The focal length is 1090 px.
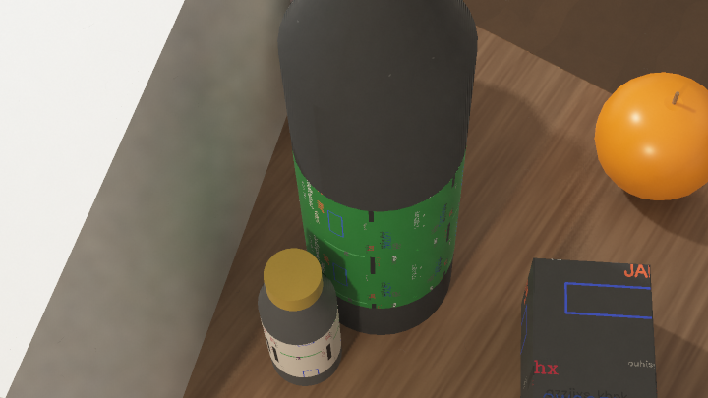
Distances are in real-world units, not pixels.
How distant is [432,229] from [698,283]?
8.23 inches

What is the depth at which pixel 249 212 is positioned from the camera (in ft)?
2.299

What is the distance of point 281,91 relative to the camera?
713 mm

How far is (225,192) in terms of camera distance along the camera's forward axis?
63.6cm

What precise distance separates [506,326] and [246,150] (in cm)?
19.1

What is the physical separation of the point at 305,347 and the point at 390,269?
0.064m

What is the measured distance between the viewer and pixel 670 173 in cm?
64.9

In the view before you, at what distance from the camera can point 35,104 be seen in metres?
0.473

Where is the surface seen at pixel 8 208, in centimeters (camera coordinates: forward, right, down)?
(44.8, -14.1, 0.4)

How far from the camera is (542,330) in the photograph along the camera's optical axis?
1.934ft

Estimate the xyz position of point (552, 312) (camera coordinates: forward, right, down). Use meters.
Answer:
(0.594, 0.108, 0.062)

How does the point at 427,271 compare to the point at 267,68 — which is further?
the point at 267,68

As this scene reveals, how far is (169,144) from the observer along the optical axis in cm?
52.3

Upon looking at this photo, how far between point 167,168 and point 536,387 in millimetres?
223

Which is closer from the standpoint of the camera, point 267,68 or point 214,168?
point 214,168

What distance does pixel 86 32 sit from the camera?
49.2cm
